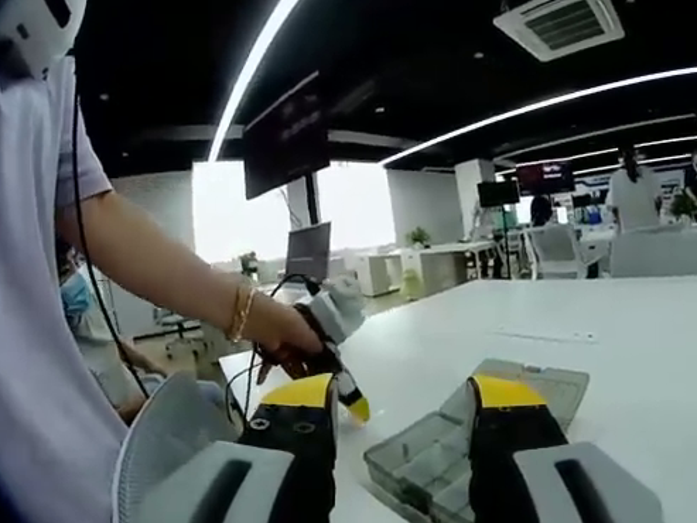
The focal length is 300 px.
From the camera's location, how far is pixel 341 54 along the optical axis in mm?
2448

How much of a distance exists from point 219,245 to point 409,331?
4.150 meters

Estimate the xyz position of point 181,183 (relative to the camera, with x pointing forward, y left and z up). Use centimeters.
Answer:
(409.5, 269.0, 118.2)

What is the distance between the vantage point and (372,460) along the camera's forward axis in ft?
0.860

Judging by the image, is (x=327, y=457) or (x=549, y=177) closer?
(x=327, y=457)

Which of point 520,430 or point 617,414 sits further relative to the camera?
point 617,414

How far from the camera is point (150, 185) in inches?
150.80

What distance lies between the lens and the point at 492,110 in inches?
143.84

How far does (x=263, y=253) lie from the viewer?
4.605 meters

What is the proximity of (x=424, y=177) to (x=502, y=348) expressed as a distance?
19.717 ft

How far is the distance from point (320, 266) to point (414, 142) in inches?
179.97

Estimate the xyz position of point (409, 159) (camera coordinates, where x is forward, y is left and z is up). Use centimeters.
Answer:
(562.3, -118.5, 205.0)

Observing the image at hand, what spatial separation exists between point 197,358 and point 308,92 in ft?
10.271

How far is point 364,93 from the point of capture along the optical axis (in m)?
3.296

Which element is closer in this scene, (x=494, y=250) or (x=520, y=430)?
(x=520, y=430)

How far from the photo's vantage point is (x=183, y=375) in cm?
30.8

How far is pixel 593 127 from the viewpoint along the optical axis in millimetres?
3753

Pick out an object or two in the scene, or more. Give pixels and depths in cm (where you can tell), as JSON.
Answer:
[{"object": "table", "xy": [680, 368]}, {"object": "ceiling air vent", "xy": [567, 21], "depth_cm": 121.4}]
